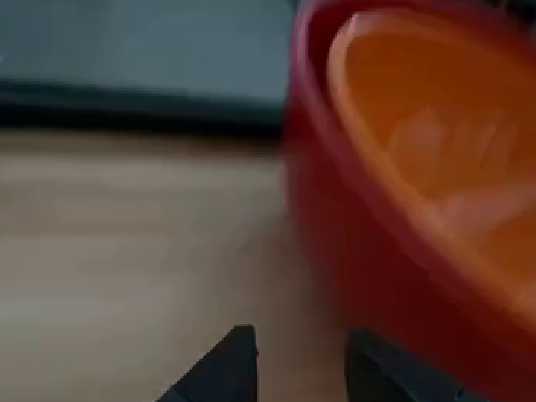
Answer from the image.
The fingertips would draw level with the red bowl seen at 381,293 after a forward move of 7 cm.
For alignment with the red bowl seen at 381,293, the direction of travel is right.
